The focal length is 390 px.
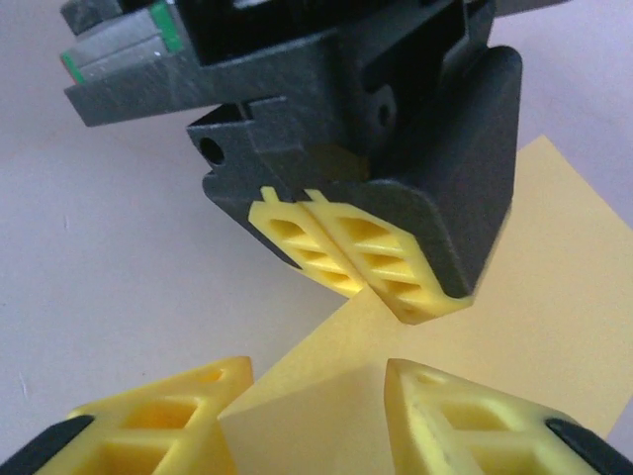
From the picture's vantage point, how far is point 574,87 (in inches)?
9.54

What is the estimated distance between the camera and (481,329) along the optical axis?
0.147m

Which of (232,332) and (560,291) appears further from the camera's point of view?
(560,291)

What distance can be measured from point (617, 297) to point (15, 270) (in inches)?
9.22

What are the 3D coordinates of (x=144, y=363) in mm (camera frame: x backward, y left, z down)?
(-114, 50, 37)

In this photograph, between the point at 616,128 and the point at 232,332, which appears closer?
the point at 232,332

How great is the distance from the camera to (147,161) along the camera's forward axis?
14.4cm

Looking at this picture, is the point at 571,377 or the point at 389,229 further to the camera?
the point at 571,377

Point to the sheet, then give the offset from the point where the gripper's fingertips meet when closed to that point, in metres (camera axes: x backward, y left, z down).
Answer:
[553, 276], offset (-0.074, -0.103, -0.017)

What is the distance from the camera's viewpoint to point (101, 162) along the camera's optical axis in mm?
139

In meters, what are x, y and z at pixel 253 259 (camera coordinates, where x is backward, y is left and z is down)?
(-0.137, 0.021, 0.008)

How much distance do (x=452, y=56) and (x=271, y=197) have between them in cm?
4.2

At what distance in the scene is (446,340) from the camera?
5.54 inches

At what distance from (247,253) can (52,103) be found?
0.094 m

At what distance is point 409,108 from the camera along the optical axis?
0.064 meters

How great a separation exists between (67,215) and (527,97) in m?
0.239

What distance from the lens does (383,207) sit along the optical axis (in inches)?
2.45

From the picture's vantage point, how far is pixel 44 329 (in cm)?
11.1
